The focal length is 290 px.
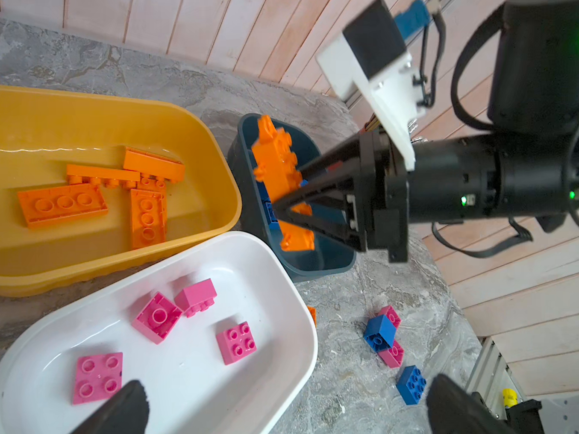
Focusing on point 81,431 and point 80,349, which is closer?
point 81,431

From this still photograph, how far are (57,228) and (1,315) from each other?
0.258ft

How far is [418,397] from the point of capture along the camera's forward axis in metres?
0.436

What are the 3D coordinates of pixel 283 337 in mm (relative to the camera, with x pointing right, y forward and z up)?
(-7, 341, -136)

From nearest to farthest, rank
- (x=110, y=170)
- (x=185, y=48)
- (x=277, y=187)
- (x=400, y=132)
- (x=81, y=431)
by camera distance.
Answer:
(x=81, y=431) < (x=400, y=132) < (x=277, y=187) < (x=110, y=170) < (x=185, y=48)

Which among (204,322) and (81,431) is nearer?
(81,431)

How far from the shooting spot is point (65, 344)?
0.758 feet

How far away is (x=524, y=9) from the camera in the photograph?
14.3 centimetres

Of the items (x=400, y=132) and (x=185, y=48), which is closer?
(x=400, y=132)

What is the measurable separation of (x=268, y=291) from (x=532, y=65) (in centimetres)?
28.8

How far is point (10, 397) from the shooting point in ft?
0.578

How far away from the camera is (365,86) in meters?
0.171

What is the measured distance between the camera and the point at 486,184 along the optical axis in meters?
0.191

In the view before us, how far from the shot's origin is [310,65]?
2.363ft

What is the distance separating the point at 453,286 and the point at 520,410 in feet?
1.218

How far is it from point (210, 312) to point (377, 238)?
8.24 inches

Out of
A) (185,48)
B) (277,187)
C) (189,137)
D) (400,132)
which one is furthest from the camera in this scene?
(185,48)

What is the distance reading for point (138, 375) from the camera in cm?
25.3

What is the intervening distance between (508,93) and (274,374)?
309 mm

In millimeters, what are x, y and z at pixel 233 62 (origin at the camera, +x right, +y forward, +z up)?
(-116, 601, 296)

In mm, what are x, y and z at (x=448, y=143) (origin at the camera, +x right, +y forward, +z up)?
(112, 204, 48)

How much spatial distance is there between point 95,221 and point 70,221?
21mm

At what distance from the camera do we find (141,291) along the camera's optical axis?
25.9cm
